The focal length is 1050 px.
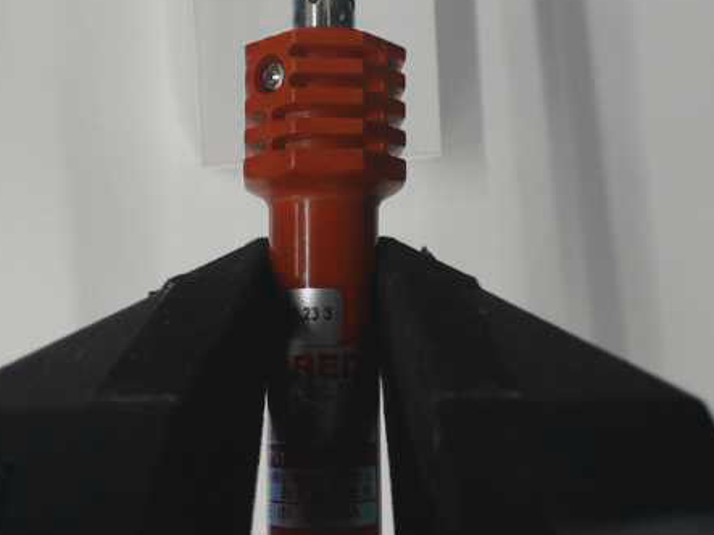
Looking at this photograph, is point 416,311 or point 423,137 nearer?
point 416,311

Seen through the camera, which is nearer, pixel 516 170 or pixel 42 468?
pixel 42 468

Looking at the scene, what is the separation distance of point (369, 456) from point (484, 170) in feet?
0.41

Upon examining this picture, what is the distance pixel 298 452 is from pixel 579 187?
0.458 feet

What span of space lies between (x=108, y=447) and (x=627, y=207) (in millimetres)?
209

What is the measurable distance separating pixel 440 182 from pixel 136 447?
0.19m

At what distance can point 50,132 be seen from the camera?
0.811ft

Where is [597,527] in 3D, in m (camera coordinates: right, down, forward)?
(0.016, 0.017, 0.070)

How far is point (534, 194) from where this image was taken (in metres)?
0.26

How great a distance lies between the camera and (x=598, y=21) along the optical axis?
26.2 cm

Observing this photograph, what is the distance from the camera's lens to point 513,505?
2.85 inches

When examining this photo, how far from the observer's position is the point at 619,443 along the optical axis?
77 millimetres

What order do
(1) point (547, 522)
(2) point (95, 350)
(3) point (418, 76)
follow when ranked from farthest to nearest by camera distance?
(3) point (418, 76) > (2) point (95, 350) > (1) point (547, 522)

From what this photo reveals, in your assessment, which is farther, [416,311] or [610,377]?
[416,311]

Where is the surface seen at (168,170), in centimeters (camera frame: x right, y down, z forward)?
(-4.5, -2.3, 25.0)

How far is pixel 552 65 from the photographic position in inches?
10.25

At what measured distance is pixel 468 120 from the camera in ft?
0.85

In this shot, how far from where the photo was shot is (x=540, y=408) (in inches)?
3.23

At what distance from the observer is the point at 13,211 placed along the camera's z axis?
24.7 centimetres

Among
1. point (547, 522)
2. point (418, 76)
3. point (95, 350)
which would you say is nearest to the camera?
point (547, 522)

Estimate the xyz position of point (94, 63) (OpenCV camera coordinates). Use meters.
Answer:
(-0.063, -0.049, 0.248)

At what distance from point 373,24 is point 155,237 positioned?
7.2 centimetres

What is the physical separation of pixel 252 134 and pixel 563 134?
127mm
